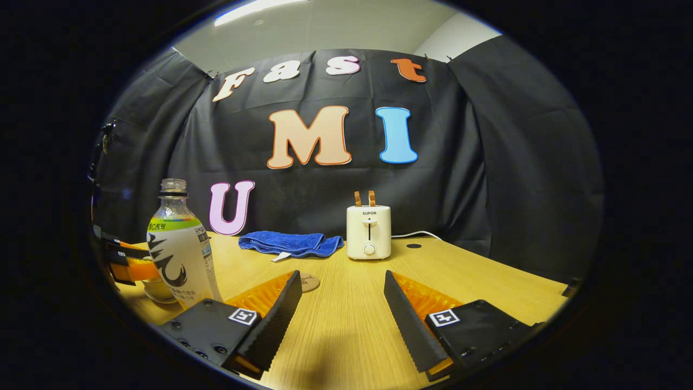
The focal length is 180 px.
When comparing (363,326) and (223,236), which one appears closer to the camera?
(363,326)

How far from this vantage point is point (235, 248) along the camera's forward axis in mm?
509

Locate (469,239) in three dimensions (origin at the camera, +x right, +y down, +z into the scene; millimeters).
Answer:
(551, 207, 641)

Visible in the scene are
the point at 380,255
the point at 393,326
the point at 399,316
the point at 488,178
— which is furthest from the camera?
the point at 488,178

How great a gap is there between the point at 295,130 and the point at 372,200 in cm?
50.2

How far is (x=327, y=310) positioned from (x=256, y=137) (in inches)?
31.86

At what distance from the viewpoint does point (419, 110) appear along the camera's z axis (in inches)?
26.19

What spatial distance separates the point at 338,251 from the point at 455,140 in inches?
28.53

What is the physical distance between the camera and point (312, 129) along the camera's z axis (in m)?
0.703

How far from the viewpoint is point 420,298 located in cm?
9.7

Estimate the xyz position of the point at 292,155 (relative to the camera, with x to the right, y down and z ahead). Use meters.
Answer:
(-0.244, -0.218, 0.711)

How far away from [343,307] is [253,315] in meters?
0.218

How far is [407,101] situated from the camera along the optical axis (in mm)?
669

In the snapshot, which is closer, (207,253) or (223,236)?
(207,253)

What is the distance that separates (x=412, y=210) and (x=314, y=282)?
1.669 ft

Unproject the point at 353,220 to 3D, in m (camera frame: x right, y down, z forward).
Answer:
(0.014, 0.063, 0.459)

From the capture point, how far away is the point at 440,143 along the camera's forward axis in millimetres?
649

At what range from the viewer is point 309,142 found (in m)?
0.705

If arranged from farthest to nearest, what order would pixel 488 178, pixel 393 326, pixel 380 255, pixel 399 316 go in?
pixel 488 178 > pixel 380 255 > pixel 393 326 > pixel 399 316

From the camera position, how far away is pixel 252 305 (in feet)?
0.263

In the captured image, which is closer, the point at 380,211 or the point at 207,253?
the point at 207,253

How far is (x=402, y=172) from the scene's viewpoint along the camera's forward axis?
2.247 feet

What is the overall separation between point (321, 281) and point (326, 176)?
0.484m
